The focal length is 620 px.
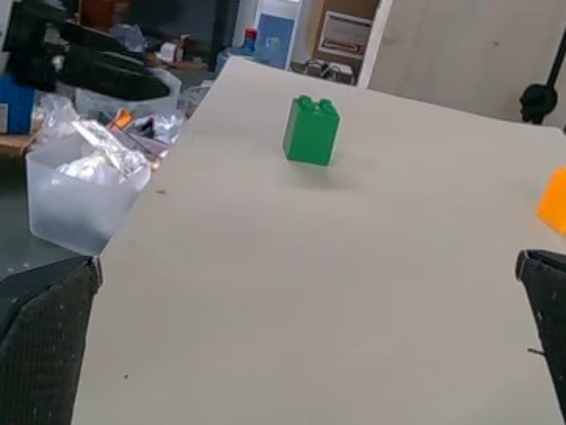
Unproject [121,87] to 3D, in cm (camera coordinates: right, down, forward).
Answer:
(-11.1, -8.6, 42.3)

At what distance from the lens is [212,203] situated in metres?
0.374

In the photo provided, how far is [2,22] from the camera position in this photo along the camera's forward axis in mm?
391

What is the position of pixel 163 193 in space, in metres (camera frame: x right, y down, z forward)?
(-0.071, -0.011, 0.368)

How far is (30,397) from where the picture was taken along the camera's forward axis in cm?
7.3

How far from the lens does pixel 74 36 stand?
41.6cm

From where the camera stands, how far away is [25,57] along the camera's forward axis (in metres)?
0.405

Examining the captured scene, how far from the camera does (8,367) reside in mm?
68

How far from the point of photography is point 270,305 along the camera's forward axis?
0.289 meters

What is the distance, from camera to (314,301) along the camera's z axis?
0.982 feet

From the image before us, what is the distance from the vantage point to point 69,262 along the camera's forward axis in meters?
0.095

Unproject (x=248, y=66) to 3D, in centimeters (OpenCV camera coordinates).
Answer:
(-4.1, -17.0, 72.4)
